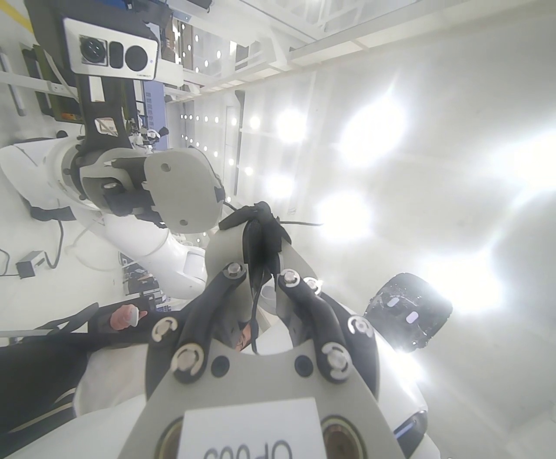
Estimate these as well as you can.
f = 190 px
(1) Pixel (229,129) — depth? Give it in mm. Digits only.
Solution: 6077
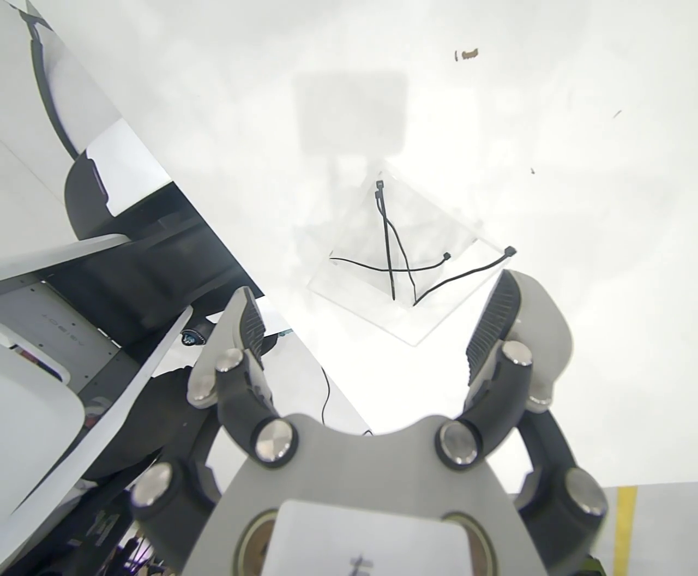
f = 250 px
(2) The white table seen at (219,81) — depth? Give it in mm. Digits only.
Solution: 149
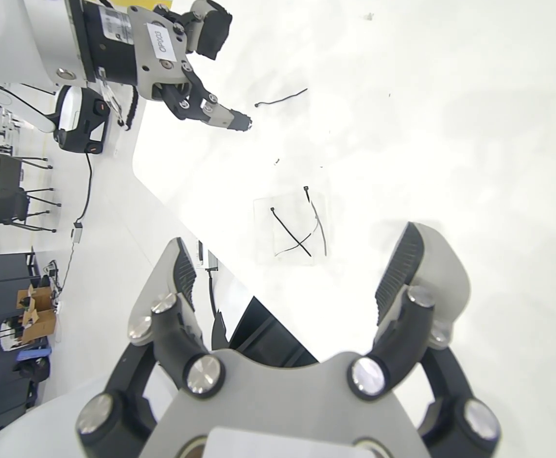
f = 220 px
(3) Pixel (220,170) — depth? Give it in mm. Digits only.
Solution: 414
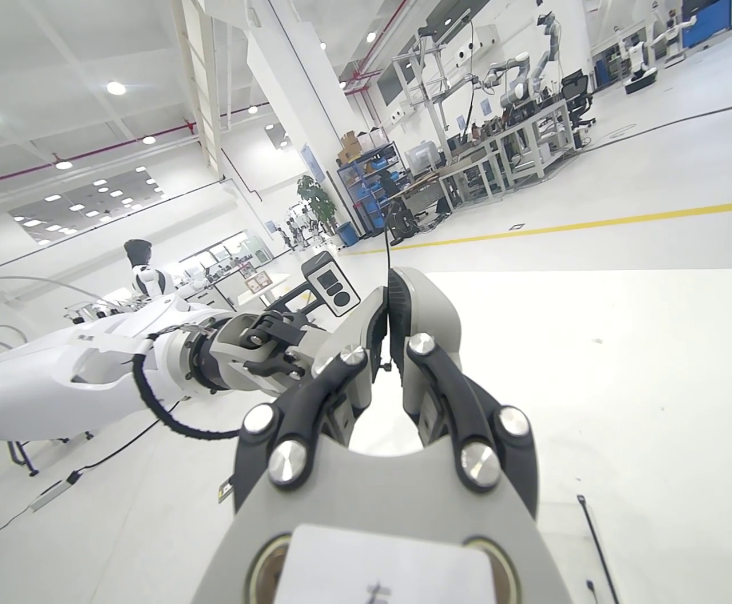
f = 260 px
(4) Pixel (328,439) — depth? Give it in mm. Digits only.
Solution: 65
